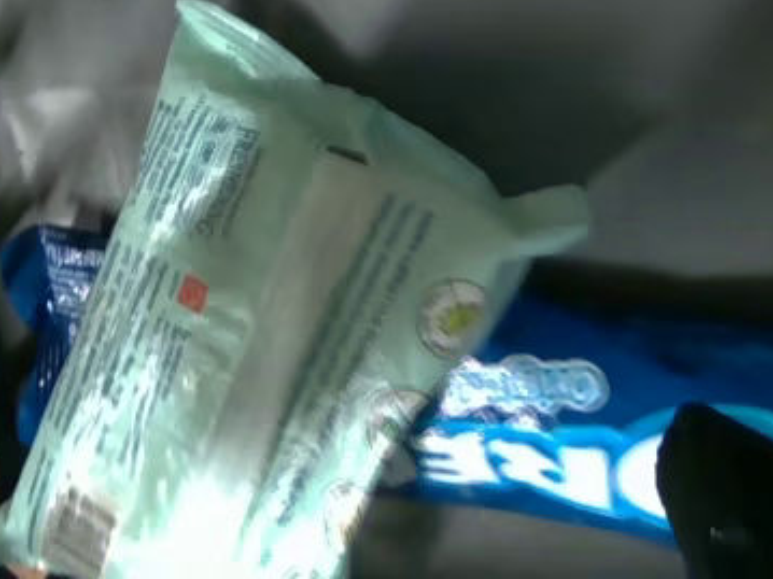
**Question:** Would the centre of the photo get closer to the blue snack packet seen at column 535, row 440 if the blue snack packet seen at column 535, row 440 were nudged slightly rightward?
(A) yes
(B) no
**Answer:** B

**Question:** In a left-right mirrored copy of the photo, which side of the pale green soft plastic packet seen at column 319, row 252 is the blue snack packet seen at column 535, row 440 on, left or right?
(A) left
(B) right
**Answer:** A

